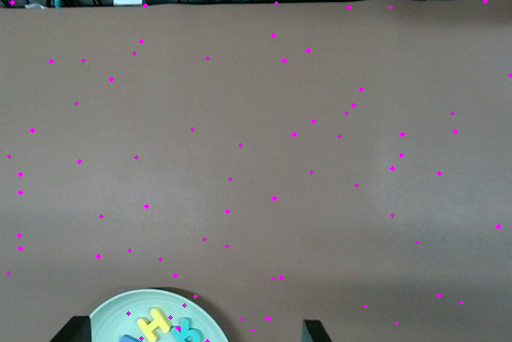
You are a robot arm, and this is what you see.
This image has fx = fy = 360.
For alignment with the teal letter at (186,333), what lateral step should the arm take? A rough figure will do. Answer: Around 0.03m to the left.
